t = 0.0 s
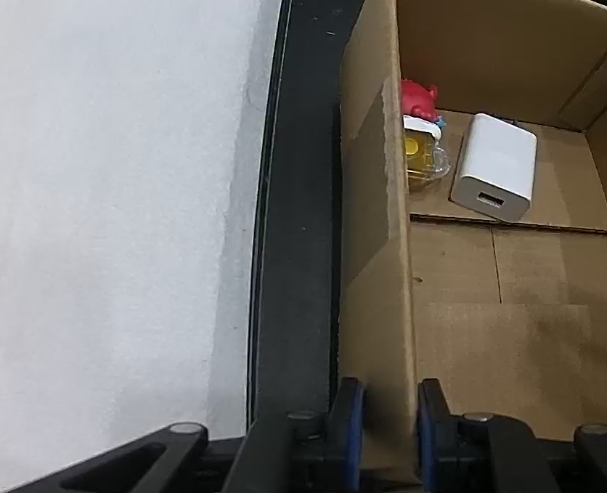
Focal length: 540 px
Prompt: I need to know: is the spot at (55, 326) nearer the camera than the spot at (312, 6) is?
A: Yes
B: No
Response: A

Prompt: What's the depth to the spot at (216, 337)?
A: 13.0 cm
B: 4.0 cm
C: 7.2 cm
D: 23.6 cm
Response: D

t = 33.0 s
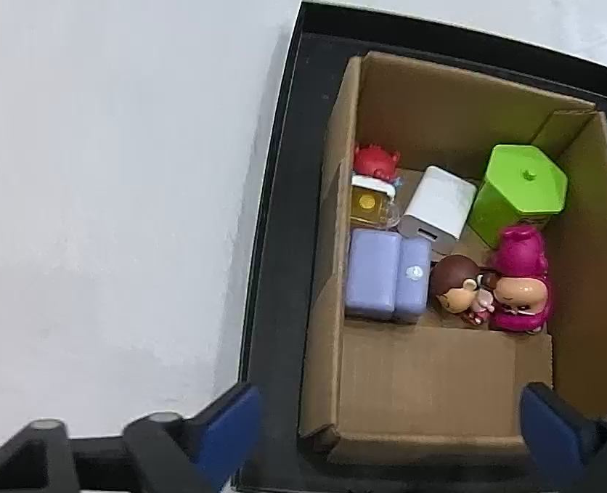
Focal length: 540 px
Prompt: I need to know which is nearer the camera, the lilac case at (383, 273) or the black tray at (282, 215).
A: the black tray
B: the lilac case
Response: B

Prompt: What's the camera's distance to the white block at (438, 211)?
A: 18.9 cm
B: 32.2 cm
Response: B

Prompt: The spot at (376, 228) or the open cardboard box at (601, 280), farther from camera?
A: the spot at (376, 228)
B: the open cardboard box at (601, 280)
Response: A

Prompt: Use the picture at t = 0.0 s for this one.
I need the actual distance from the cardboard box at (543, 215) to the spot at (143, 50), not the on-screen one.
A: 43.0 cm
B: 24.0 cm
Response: B

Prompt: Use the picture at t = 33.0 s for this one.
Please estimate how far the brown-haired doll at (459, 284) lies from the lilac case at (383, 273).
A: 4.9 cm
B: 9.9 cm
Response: A

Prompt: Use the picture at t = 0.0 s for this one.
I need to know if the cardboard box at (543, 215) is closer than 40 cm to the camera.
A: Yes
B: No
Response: A

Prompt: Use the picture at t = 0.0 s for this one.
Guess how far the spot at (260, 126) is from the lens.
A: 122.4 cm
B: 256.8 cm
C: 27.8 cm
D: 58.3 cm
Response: C

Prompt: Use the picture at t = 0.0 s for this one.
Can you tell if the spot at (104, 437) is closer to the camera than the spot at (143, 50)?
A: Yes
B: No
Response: A

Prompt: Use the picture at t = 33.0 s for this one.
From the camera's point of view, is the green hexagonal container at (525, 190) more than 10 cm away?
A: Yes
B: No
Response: A

